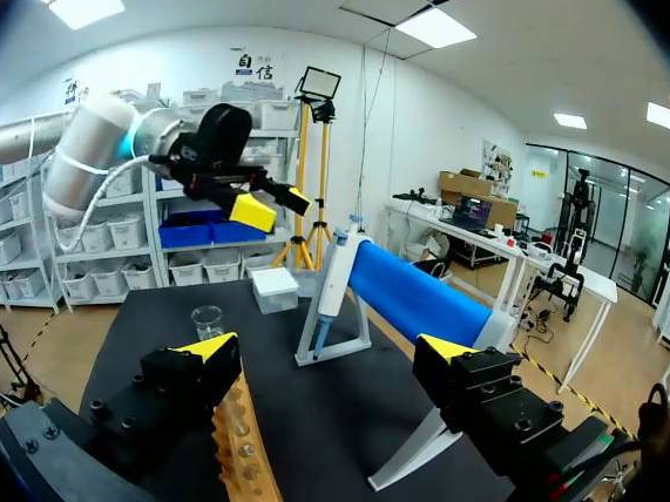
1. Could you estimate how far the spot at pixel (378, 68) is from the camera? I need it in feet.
about 7.4 feet
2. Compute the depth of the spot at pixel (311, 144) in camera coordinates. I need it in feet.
about 7.4 feet
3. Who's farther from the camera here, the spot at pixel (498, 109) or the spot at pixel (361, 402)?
the spot at pixel (498, 109)
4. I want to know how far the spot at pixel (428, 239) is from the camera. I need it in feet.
about 9.4 feet
